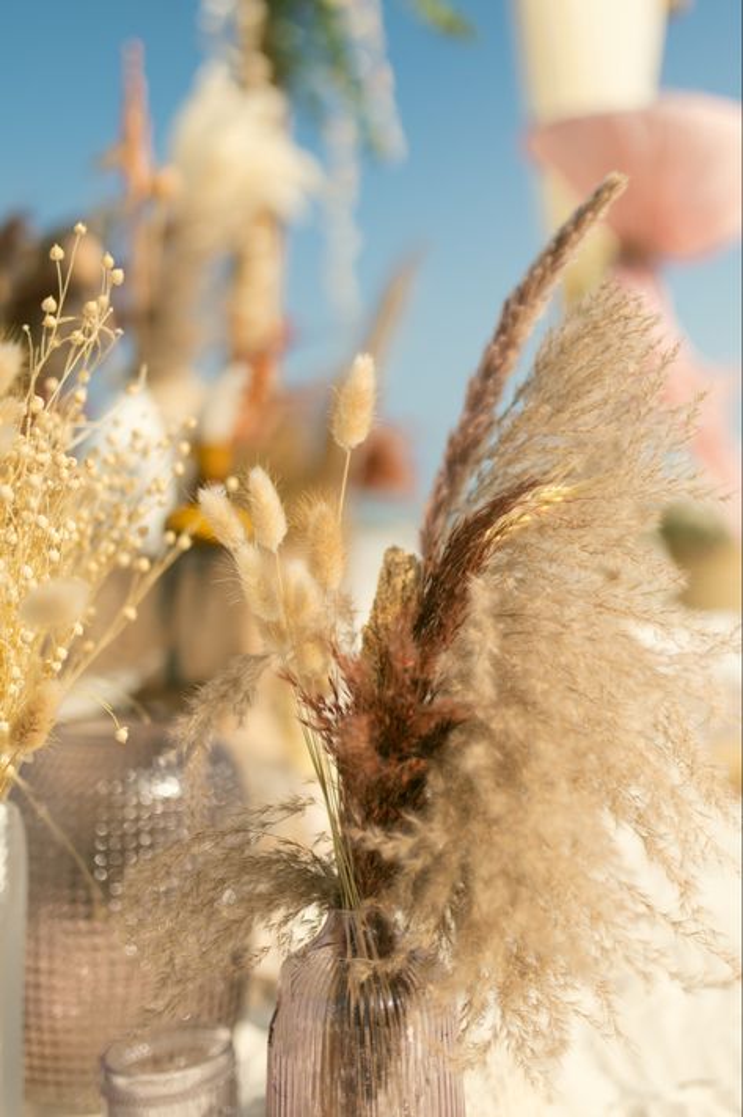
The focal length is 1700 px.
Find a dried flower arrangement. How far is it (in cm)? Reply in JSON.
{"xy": [484, 692], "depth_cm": 59.8}
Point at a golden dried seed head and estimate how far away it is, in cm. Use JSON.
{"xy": [355, 404], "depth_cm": 65.3}
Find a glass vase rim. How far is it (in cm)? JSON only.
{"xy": [168, 1040], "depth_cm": 73.6}
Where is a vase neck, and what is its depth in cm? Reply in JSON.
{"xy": [357, 933], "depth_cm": 65.4}
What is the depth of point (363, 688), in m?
0.644
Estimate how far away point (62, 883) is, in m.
0.834
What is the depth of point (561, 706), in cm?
60.6
